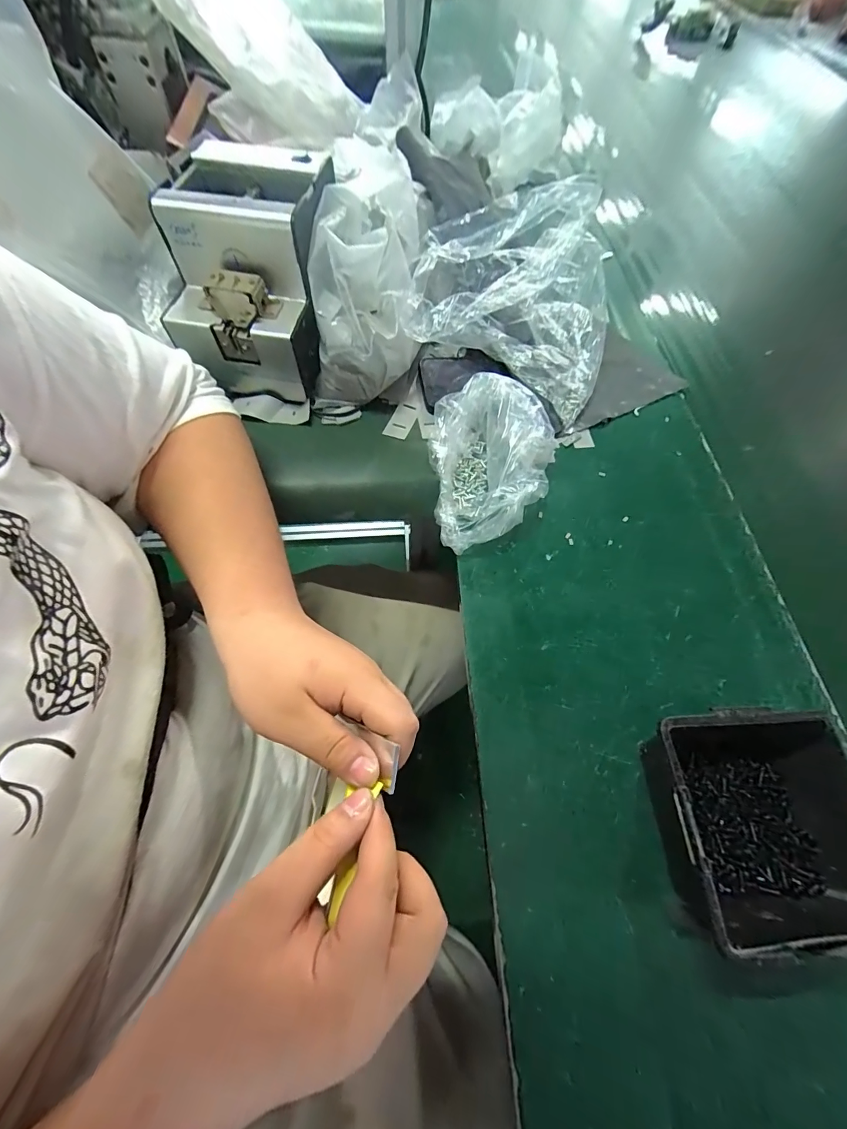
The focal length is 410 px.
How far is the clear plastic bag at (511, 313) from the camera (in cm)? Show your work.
Edge pixels: (567, 177), (567, 432)
Real size ~ 27.0 cm
Size in pixels = 432 - 177 = 255 px
Distance from the camera = focal length * real size / size in pixels = 410 * 27.0 / 255 = 43.4 cm
